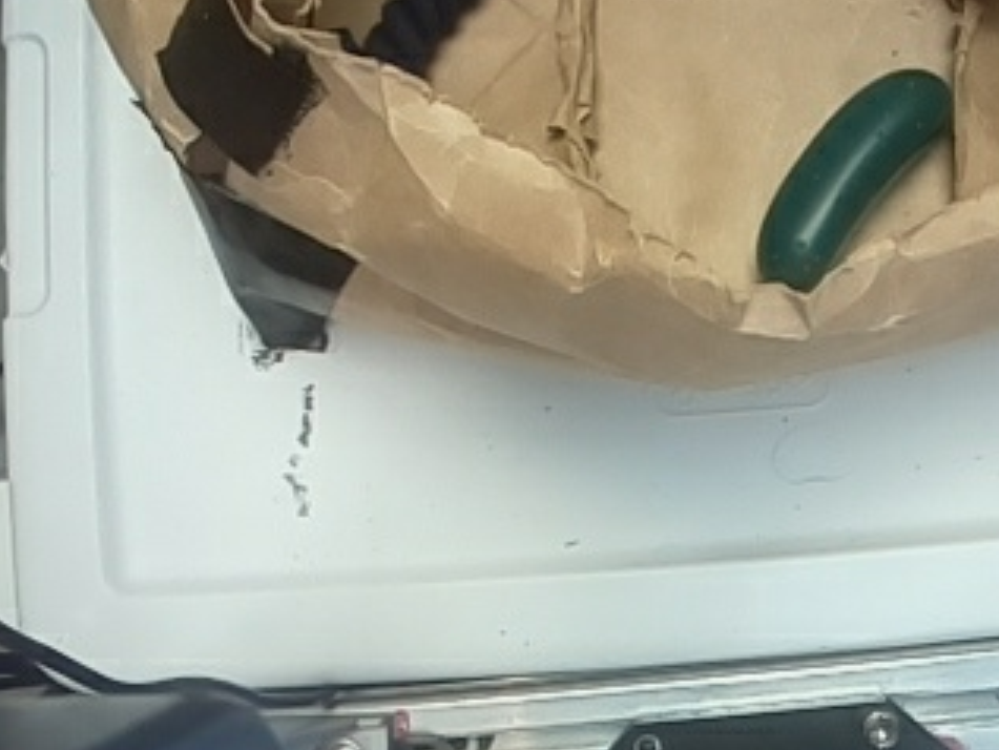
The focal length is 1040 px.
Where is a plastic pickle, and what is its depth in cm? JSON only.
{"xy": [852, 178], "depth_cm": 26.6}
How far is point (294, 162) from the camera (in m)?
0.178
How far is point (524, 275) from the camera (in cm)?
16.8
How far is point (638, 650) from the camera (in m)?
0.277
